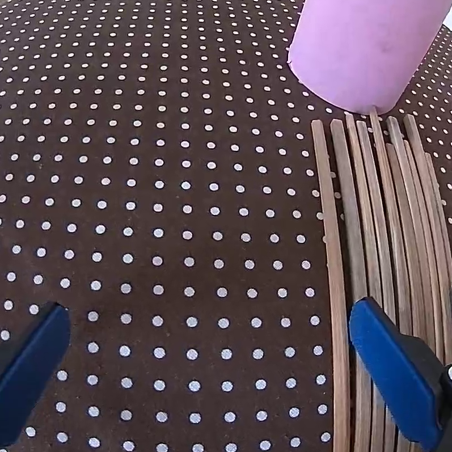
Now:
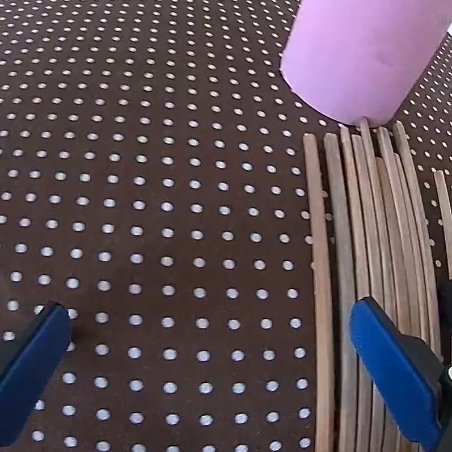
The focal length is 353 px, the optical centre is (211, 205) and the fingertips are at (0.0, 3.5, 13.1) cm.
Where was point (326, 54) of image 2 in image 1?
[331, 47]
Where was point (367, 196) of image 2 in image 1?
[373, 176]
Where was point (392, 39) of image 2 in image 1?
[393, 32]
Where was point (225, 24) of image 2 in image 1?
[234, 20]
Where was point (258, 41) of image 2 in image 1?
[265, 36]
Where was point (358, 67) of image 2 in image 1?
[362, 58]
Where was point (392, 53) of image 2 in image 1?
[394, 44]
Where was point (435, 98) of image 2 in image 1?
[436, 88]
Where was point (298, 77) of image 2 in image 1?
[305, 69]
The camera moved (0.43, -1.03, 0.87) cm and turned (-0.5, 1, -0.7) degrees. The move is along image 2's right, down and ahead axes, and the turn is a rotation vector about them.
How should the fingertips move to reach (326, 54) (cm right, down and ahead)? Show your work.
Same point in image 1: (331, 47)
Lens distortion: too large to triangulate
Depth ≈ 16.1 cm
Right of the camera ≈ 5.9 cm
Down from the camera ≈ -7.7 cm
From the fingertips = (right, down, depth) − fingertips = (5.9, -7.7, 16.1) − (0.0, 3.5, 13.1) = (5.9, -11.2, 3.0) cm
Is that point where the fingertips would close? no
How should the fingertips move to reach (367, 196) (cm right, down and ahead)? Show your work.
Same point in image 1: (373, 176)
Lens distortion: too large to triangulate
Depth ≈ 15.2 cm
Right of the camera ≈ 7.3 cm
Down from the camera ≈ -0.4 cm
From the fingertips = (right, down, depth) − fingertips = (7.3, -0.4, 15.2) − (0.0, 3.5, 13.1) = (7.3, -3.9, 2.1) cm
Is that point where the fingertips would close? no
